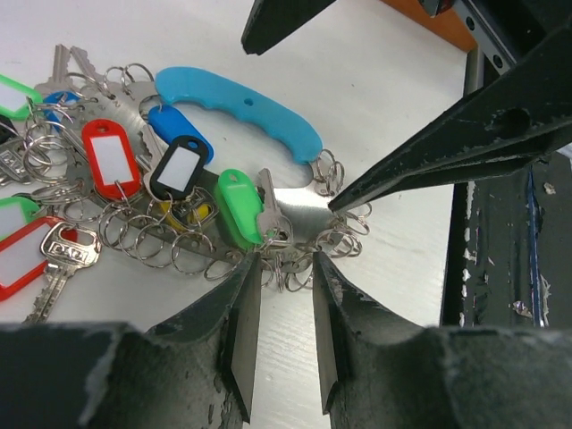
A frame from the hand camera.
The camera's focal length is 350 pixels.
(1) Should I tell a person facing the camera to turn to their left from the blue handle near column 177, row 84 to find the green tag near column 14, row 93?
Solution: No
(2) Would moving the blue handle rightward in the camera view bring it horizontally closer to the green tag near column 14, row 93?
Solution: No
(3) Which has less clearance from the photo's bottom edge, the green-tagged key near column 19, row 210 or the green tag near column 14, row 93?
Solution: The green-tagged key
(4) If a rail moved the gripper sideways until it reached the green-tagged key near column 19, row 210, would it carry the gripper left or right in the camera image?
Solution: Left
